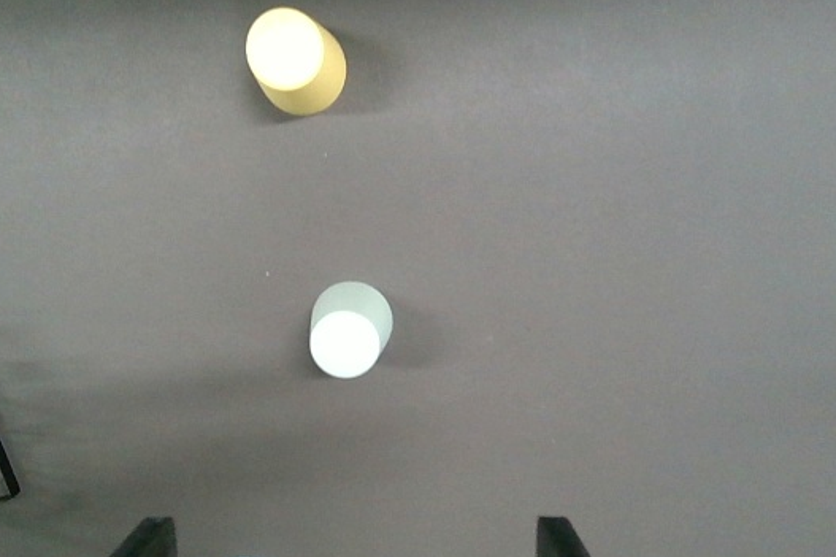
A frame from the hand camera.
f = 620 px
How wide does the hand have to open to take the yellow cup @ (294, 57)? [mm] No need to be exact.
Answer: 64 mm.
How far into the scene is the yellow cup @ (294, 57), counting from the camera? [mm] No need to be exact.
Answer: 444 mm.
